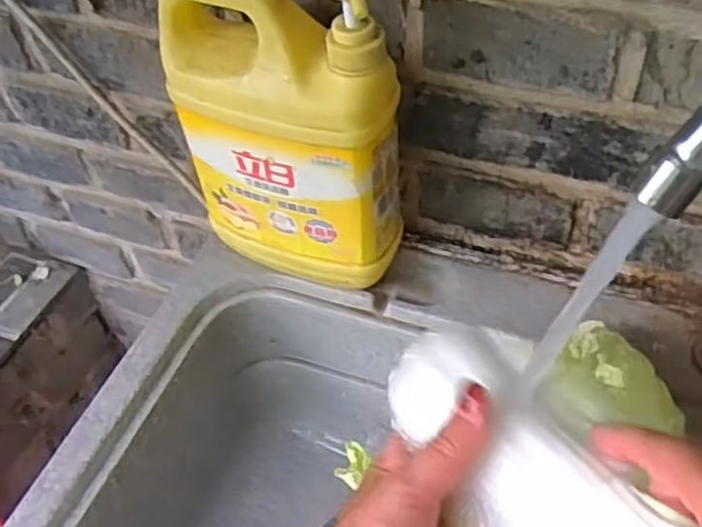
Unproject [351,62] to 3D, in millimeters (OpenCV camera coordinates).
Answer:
(0, -111, 395)

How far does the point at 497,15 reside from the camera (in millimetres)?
411

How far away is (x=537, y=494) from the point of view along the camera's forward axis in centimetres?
31.1

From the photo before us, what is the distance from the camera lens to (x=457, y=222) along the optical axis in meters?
0.54

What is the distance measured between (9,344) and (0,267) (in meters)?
0.13

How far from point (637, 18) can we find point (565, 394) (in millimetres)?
208

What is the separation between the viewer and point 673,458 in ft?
0.88

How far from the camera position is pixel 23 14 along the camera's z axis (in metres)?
0.56

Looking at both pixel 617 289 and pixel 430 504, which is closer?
pixel 430 504

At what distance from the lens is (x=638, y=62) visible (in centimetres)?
39.8

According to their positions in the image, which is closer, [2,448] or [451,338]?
[451,338]

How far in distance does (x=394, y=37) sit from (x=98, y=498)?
1.147 feet

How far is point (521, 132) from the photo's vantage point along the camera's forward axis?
0.46 m

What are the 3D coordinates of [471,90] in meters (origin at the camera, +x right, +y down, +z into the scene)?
(0.077, -0.111, 0.453)

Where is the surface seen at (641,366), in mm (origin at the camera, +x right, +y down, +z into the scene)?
(179, 63, 433)

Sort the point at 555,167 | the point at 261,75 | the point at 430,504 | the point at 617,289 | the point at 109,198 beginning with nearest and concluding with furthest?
the point at 430,504, the point at 261,75, the point at 555,167, the point at 617,289, the point at 109,198

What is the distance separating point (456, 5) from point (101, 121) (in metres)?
0.34

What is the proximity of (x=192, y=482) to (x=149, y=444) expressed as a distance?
0.256 feet

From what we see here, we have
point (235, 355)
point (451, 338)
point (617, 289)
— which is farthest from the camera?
point (235, 355)

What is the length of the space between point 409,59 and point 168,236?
357 mm

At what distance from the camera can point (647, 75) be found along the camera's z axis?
40.4cm

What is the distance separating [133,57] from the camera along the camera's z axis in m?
0.56

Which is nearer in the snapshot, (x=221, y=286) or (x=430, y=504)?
(x=430, y=504)
